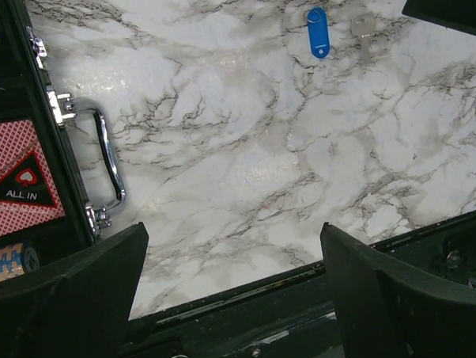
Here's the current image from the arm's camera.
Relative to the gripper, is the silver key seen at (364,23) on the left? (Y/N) N.
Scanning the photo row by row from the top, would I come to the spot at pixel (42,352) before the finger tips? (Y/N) N.
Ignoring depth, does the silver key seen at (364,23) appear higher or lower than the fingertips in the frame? Higher.
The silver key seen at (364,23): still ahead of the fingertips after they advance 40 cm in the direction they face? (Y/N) N.
